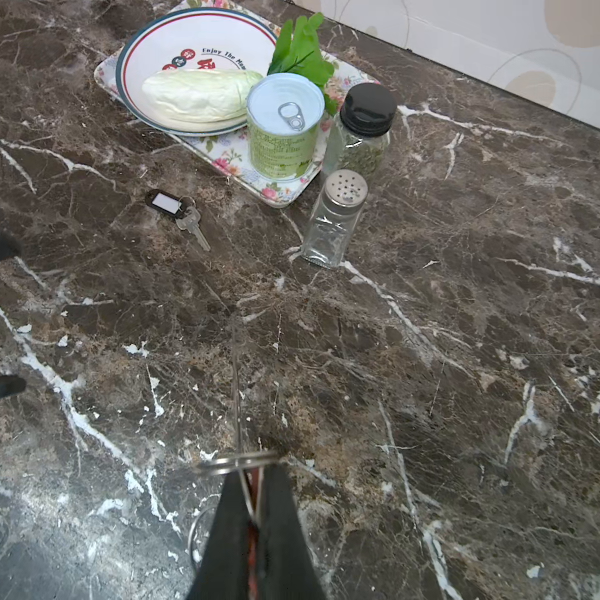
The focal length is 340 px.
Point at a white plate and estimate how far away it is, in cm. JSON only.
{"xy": [198, 38], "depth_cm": 43.2}
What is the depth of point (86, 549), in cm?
24.8
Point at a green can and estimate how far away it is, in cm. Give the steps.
Pixel: (284, 101)
Endpoints: (248, 126), (318, 126)
Apparent span = 318 − 248 = 70 px
True span ≈ 6.6 cm
Distance from the camera = focal length × true span ÷ apparent span = 340 × 6.6 ÷ 70 = 32.1 cm
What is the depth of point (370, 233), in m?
0.346
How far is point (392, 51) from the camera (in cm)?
44.7
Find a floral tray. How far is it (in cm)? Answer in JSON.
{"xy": [224, 151], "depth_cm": 38.0}
